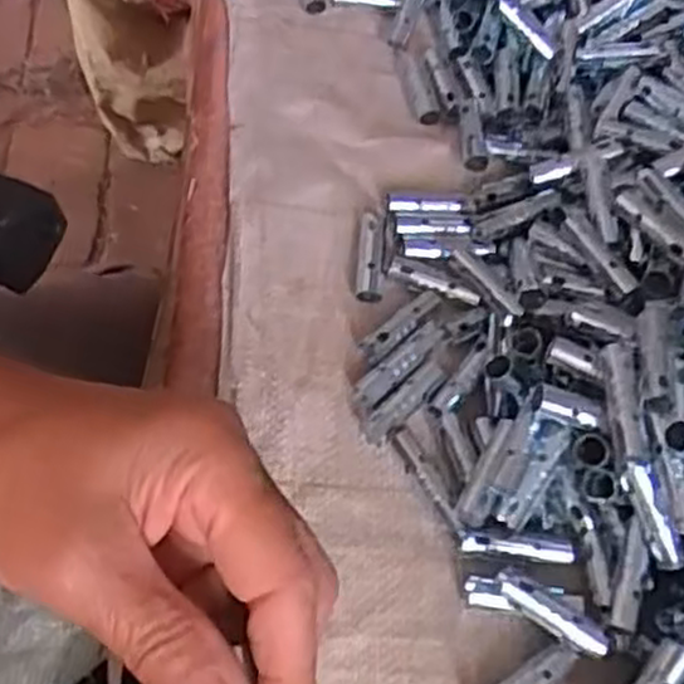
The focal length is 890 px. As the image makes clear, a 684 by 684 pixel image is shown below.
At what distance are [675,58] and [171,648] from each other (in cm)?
32.0

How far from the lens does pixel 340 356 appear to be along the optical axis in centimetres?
35.5

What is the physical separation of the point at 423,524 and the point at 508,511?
3.1cm

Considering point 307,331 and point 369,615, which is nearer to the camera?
point 369,615

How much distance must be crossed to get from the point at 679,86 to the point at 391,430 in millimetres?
196

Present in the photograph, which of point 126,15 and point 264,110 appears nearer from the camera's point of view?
point 264,110

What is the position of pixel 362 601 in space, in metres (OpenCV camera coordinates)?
(0.006, 0.088, 0.321)

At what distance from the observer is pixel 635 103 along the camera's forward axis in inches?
15.54

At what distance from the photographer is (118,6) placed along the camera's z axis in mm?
809

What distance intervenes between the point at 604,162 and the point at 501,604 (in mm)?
183

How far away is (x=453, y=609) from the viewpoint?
0.328m

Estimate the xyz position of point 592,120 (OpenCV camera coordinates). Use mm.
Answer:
(115, -102, 405)

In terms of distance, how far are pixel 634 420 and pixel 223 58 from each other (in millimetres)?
247

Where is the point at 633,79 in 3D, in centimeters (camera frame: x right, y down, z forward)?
(13.2, -11.9, 40.0)

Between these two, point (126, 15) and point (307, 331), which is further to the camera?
point (126, 15)

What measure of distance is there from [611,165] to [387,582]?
19.8 cm

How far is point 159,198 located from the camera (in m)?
0.938

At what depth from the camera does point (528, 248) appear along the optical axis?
37.4cm

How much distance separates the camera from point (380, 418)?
340mm

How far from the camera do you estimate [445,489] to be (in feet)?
1.102

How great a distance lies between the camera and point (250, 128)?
39.0 centimetres

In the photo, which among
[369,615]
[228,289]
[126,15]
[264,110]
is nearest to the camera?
[369,615]

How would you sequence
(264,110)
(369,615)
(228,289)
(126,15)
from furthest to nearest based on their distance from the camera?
(126,15) > (264,110) > (228,289) > (369,615)
